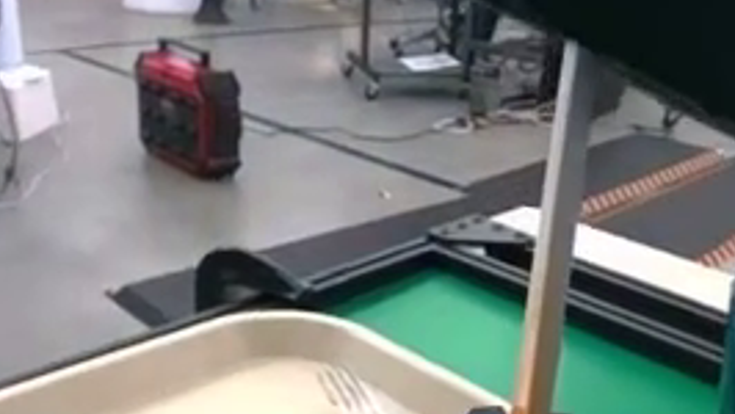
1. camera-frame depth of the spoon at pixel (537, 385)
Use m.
0.10 metres
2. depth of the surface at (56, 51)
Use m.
5.33 metres
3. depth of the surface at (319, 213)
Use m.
3.30 metres
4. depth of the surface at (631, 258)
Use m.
0.69 metres
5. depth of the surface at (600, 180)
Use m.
3.67 metres
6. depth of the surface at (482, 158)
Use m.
3.95 metres
